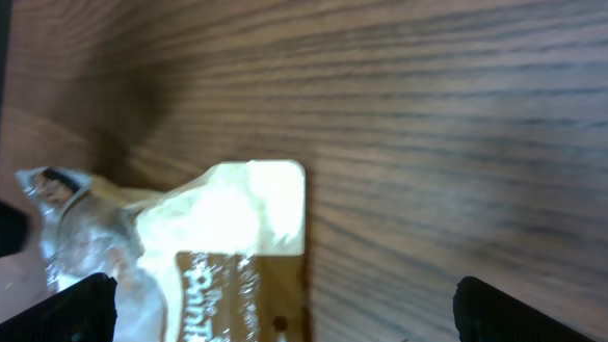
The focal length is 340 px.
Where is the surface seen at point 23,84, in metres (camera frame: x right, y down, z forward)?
(-0.293, -0.090, 0.338)

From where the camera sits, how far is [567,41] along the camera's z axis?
4.57 inches

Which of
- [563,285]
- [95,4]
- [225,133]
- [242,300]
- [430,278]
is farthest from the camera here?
[95,4]

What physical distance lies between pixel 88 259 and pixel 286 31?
0.187 metres

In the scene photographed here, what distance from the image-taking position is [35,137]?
322 millimetres

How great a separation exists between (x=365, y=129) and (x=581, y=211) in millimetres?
82

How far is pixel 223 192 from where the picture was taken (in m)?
0.166

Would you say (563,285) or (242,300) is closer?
(563,285)

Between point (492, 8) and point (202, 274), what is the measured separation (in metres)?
0.172

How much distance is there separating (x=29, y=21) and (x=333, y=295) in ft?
1.306

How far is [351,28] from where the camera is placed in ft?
0.510

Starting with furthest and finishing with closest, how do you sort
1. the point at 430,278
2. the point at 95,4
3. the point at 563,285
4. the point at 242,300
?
the point at 95,4 > the point at 242,300 > the point at 430,278 > the point at 563,285

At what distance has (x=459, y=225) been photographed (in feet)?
0.437

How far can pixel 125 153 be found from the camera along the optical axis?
246 millimetres

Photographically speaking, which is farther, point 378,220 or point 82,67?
point 82,67

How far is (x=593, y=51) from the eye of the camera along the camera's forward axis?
11.3 centimetres

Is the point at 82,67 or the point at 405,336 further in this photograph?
the point at 82,67

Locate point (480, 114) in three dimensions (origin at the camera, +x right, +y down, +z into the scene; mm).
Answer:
(67, -21, 129)

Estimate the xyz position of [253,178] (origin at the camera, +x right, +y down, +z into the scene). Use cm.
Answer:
(-2.5, 0.3, 16.3)

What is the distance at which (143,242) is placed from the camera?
0.625ft

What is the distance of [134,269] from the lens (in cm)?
19.7

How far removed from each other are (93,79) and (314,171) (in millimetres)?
220

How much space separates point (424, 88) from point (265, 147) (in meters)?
0.084
